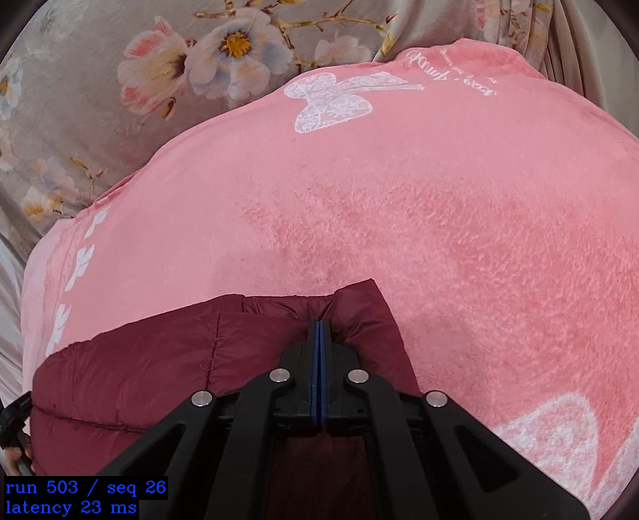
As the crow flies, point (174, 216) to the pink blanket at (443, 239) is 29.0 cm.
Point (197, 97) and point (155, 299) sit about 44.5 cm from each other.
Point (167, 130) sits 43.5 cm from the camera.
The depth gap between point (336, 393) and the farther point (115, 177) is 38.6 cm.
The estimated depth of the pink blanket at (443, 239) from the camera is 13.6 cm.
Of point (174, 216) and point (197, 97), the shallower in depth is point (174, 216).
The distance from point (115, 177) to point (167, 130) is 19.8 cm.
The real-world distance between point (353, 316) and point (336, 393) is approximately 4.8 cm.
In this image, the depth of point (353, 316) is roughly 11.8 cm.
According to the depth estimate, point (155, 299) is 19.7 cm from the camera.
